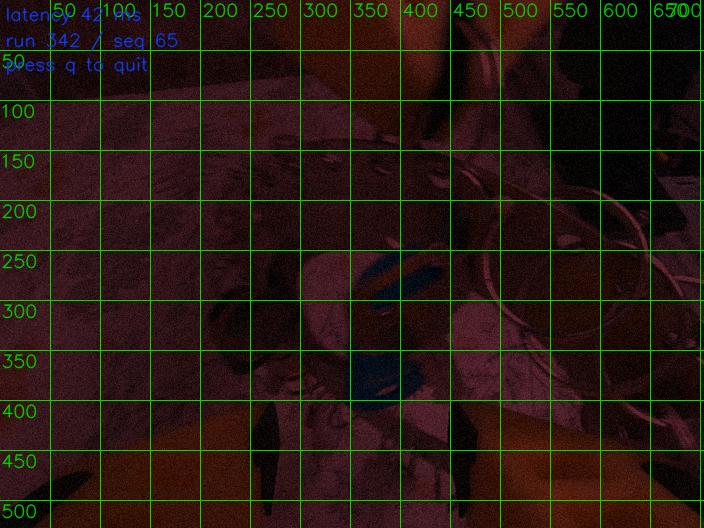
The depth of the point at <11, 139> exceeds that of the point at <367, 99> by 19.6 in.
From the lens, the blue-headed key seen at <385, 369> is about 4.0 in away.
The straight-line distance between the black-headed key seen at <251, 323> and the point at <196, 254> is 10.6 in.
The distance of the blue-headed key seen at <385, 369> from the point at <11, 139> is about 27.0 in.
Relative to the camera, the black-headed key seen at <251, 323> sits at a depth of 5.2 in.
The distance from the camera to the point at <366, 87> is 2.6 in.
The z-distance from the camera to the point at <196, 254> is 14.8 in.
